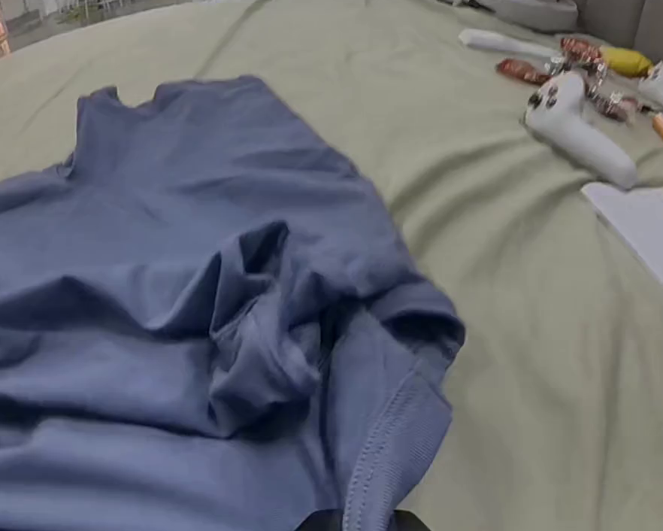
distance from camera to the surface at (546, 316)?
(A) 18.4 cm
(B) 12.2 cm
(A)
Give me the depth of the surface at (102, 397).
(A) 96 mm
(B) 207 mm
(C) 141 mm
(C)
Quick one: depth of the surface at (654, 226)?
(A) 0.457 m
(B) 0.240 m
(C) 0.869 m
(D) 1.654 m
(B)
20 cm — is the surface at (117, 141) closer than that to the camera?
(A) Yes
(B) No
(B)
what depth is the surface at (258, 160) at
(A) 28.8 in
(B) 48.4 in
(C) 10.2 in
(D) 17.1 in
(C)
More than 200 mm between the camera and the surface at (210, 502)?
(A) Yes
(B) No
(B)
